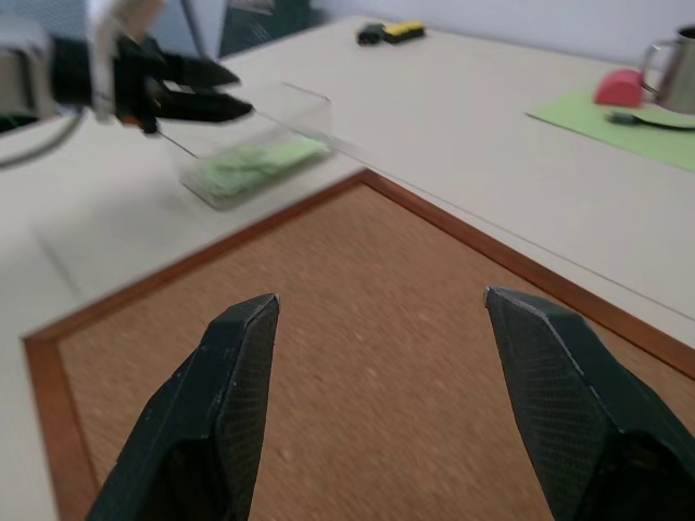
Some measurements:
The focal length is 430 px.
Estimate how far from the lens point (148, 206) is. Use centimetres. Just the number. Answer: 40.4
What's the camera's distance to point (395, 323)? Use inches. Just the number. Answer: 10.1
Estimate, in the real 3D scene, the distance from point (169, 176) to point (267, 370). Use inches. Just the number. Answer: 16.2
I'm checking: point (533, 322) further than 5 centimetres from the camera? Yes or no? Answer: yes
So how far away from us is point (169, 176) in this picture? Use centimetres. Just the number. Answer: 44.8
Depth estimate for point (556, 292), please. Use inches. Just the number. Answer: 10.2
